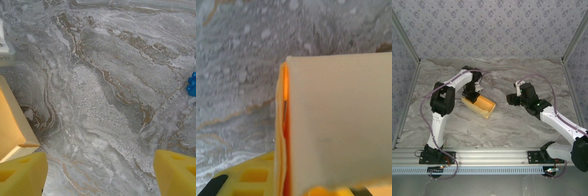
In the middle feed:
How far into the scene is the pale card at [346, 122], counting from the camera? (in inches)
2.2

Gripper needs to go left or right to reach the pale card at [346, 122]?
right

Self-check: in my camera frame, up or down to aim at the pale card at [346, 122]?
up

